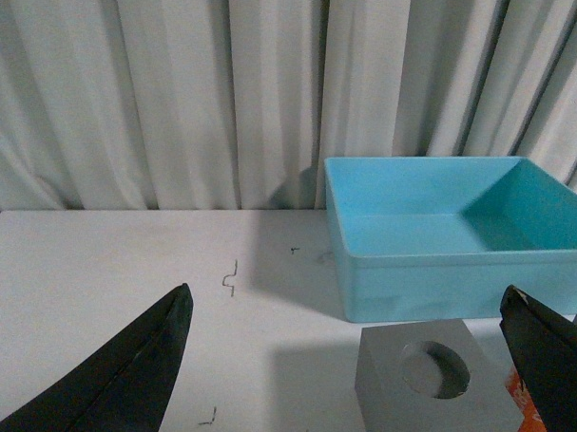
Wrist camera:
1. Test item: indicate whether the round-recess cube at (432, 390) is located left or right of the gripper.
Right.
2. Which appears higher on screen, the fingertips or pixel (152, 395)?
The fingertips.
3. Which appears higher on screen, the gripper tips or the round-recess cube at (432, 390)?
The gripper tips.
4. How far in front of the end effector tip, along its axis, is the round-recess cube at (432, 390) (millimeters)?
99 millimeters.
